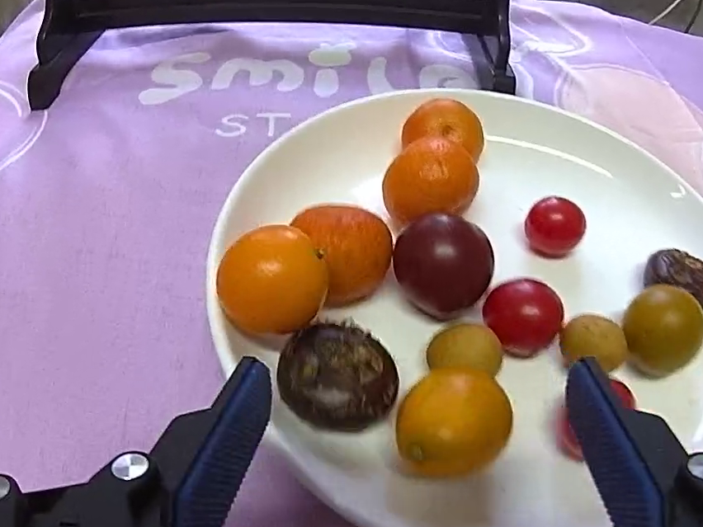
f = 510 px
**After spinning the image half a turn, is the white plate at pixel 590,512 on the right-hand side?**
no

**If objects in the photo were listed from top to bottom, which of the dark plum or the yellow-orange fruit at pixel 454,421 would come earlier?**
the dark plum

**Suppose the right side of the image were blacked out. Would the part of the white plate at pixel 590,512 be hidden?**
yes

